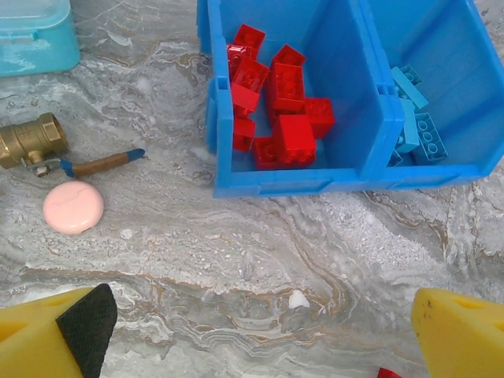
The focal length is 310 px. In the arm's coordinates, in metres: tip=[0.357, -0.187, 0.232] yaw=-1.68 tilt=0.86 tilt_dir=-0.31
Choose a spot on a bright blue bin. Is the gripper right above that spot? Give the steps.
Bright blue bin: at (347, 71)
Where the gripper would land: (207, 313)
Offset right in the picture ≈ 0.122 m
Offset up in the picture ≈ 0.232 m
Picture right, in the arm's axes = (cos(yaw), sin(yaw)) = (cos(-1.68), sin(-1.68)) = (-0.109, -0.994)
Picture up, in the arm's axes = (-sin(yaw), cos(yaw)) = (0.994, -0.109)
Move = offset right * picture right + offset up * picture up = 0.122 * (-0.109, -0.994) + 0.232 * (0.994, -0.109) = (0.217, -0.147) m
Target = tip + move = (0.357, -0.187) + (0.217, -0.147) = (0.574, -0.334) m
Distance to move = sqrt(0.217^2 + (-0.147)^2) = 0.262 m
Lined up (within 0.02 m)? 0.262 >= 0.02, so no
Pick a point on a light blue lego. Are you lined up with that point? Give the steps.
Light blue lego: at (406, 90)
Where the gripper would land: (207, 313)
Offset right in the picture ≈ 0.230 m
Offset up in the picture ≈ 0.261 m
Picture right, in the arm's axes = (cos(yaw), sin(yaw)) = (cos(-1.68), sin(-1.68)) = (-0.109, -0.994)
Picture up, in the arm's axes = (-sin(yaw), cos(yaw)) = (0.994, -0.109)
Move = offset right * picture right + offset up * picture up = 0.230 * (-0.109, -0.994) + 0.261 * (0.994, -0.109) = (0.234, -0.257) m
Target = tip + move = (0.357, -0.187) + (0.234, -0.257) = (0.591, -0.444) m
Distance to move = sqrt(0.234^2 + (-0.257)^2) = 0.348 m
Lined up (within 0.02 m)? 0.348 >= 0.02, so no
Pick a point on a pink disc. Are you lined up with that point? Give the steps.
Pink disc: at (72, 209)
Where the gripper would land: (207, 313)
Offset right in the picture ≈ -0.127 m
Offset up in the picture ≈ 0.086 m
Picture right, in the arm's axes = (cos(yaw), sin(yaw)) = (cos(-1.68), sin(-1.68)) = (-0.109, -0.994)
Picture up, in the arm's axes = (-sin(yaw), cos(yaw)) = (0.994, -0.109)
Move = offset right * picture right + offset up * picture up = -0.127 * (-0.109, -0.994) + 0.086 * (0.994, -0.109) = (0.099, 0.117) m
Target = tip + move = (0.357, -0.187) + (0.099, 0.117) = (0.456, -0.070) m
Distance to move = sqrt(0.099^2 + 0.117^2) = 0.153 m
Lined up (within 0.02 m)? 0.153 >= 0.02, so no
